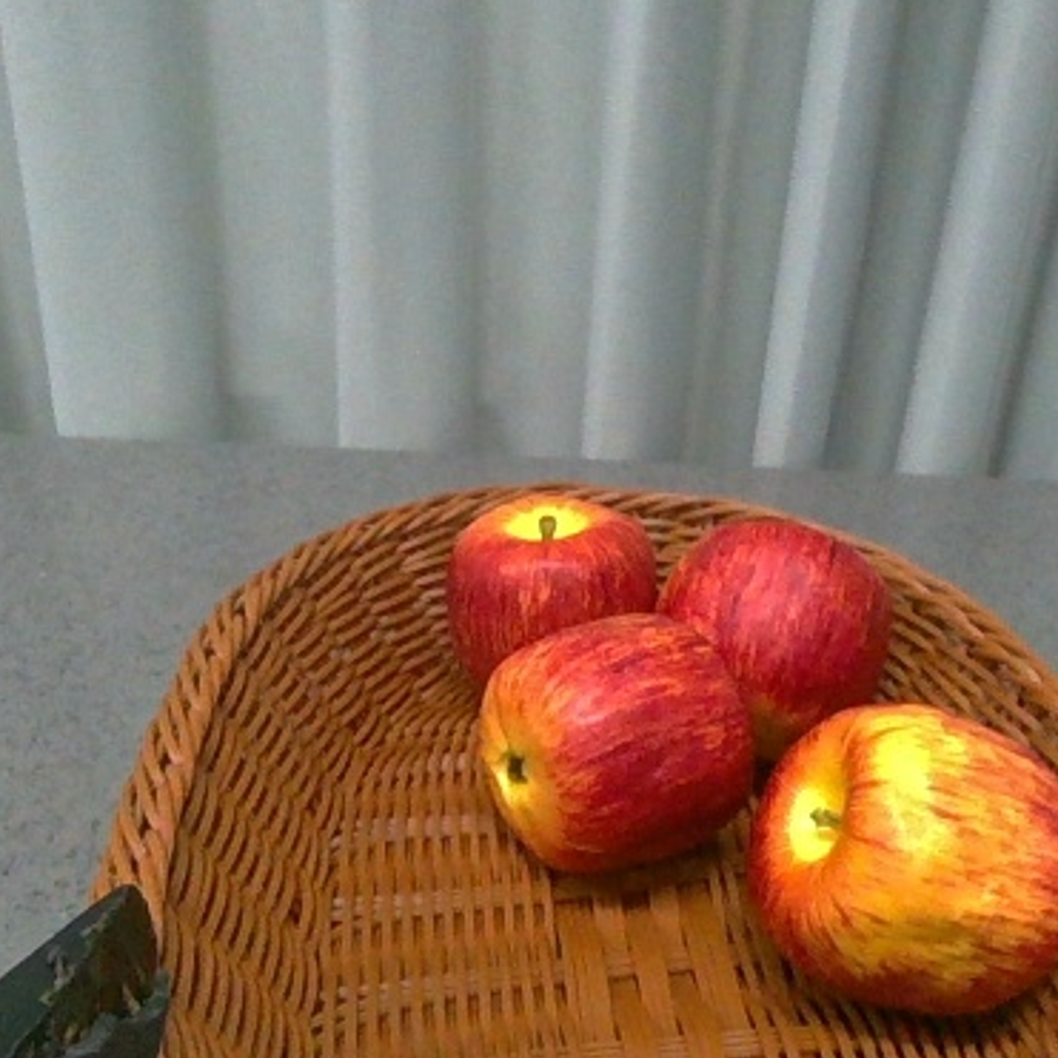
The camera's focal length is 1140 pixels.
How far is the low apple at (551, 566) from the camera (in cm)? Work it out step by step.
Real size ≈ 6.7 cm
Edge pixels: (448, 612), (644, 526)
Apparent size = √((644 - 448)² + (612 - 526)²) = 214 px
Distance from the camera = focal length × real size / apparent size = 1140 × 6.7 / 214 = 35.7 cm
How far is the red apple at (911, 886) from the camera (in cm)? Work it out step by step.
Real size ≈ 6.5 cm
Edge pixels: (870, 1001), (971, 722)
Apparent size = √((971 - 870)² + (1001 - 722)²) = 297 px
Distance from the camera = focal length × real size / apparent size = 1140 × 6.5 / 297 = 24.9 cm
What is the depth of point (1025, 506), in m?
0.612
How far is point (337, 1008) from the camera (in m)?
0.267
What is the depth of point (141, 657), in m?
0.434
